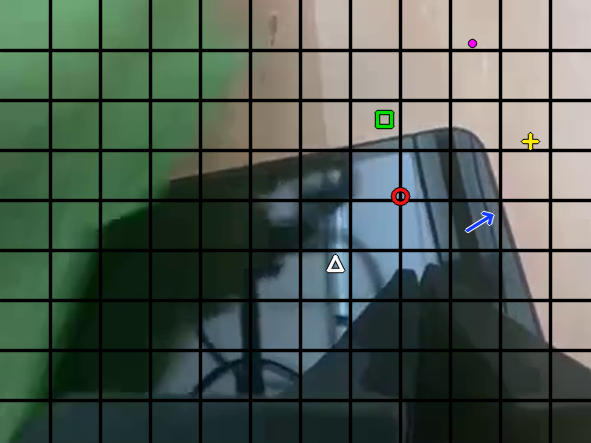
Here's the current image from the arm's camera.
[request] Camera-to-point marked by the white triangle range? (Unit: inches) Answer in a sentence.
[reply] The camera is 4.2 inches from the point marked by the white triangle.
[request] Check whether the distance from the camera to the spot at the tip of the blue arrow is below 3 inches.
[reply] No
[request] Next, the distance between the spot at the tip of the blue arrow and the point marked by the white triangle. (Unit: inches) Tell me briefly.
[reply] approx 1.4 inches
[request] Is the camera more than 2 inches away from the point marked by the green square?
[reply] Yes
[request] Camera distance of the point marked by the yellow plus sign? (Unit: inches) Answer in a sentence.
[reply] That's 4.3 inches.
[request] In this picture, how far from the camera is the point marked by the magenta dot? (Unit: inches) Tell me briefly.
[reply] Roughly 4.6 inches from the viewpoint.
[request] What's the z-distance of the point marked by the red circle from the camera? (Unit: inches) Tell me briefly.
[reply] Maybe 4.3 inches.
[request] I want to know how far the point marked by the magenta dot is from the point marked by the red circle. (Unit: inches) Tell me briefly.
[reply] About 1.8 inches apart.
